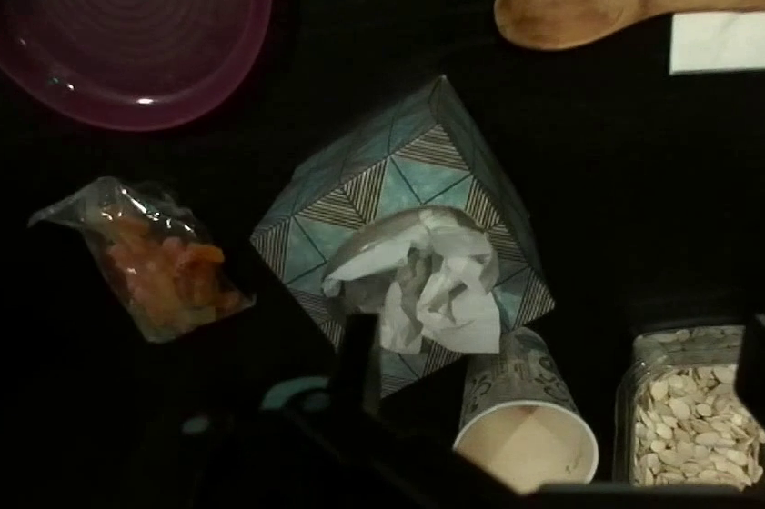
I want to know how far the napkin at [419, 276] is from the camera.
About 0.31 m.
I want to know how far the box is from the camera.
About 0.30 m.
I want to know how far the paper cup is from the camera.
About 0.48 m.
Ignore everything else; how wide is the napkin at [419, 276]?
About 0.08 m.
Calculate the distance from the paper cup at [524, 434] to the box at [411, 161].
About 0.25 m.
